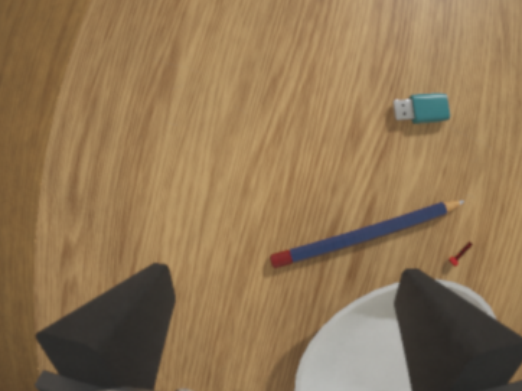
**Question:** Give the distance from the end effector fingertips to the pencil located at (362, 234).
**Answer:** approx. 0.102 m

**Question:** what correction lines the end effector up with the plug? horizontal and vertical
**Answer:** 0.082 m right; 0.037 m up

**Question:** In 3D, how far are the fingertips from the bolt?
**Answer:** approx. 0.148 m

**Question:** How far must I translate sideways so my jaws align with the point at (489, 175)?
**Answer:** 0.137 m right

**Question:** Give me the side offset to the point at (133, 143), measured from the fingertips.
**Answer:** 0.101 m left

